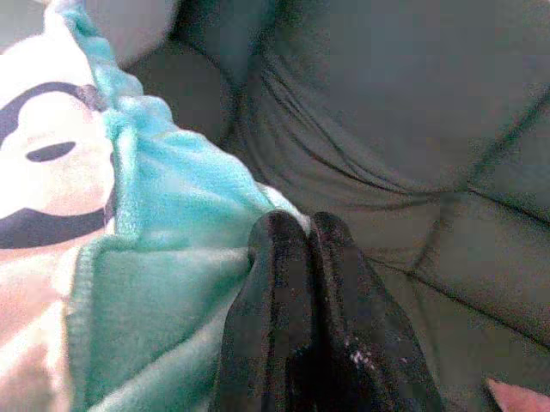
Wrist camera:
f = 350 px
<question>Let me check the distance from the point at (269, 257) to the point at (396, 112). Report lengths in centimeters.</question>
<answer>It's about 57.3 centimeters.</answer>
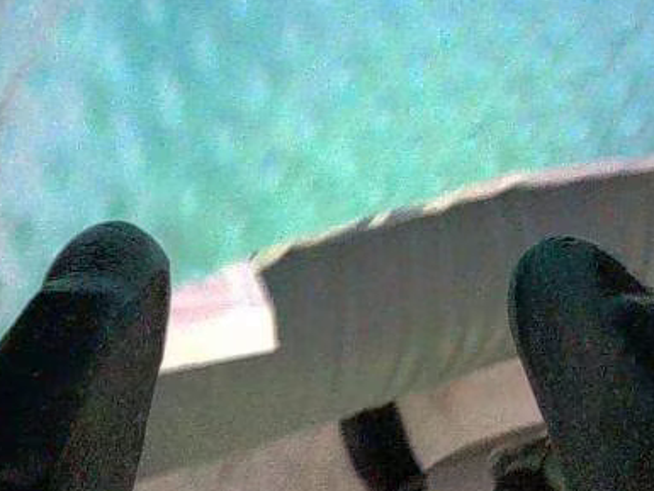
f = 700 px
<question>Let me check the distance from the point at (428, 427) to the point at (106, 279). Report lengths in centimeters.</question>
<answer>It's about 69.8 centimeters.</answer>
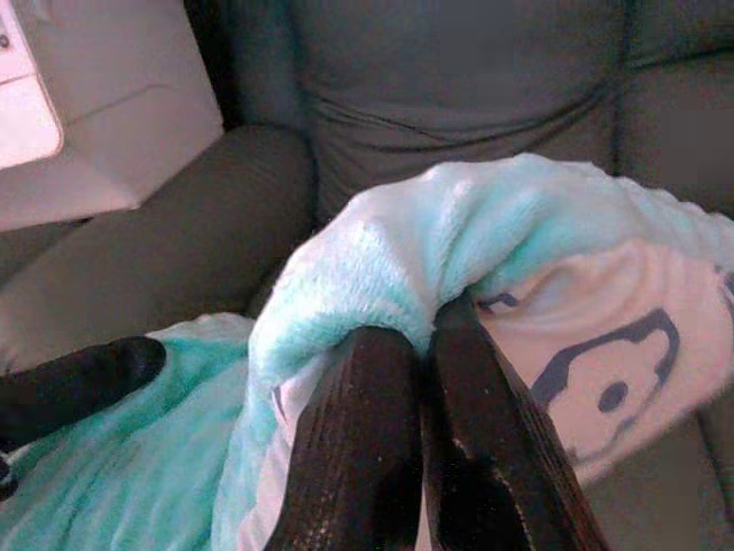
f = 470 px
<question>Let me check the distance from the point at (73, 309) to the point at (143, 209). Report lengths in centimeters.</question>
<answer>It's about 17.3 centimeters.</answer>
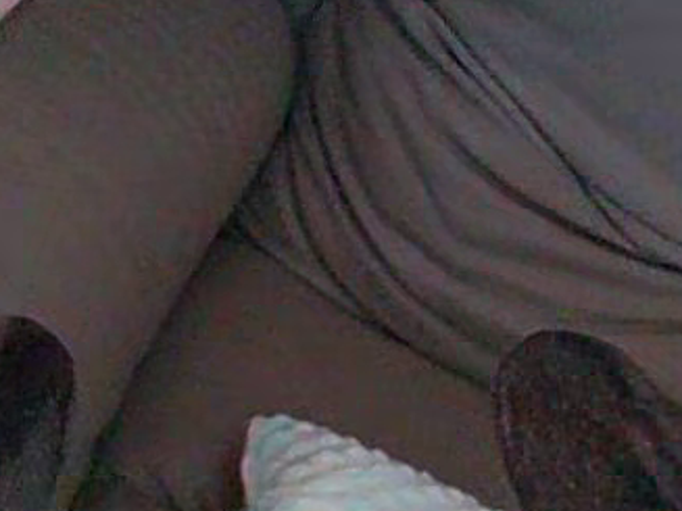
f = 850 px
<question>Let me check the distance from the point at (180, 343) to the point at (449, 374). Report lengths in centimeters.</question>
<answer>It's about 20.8 centimeters.</answer>
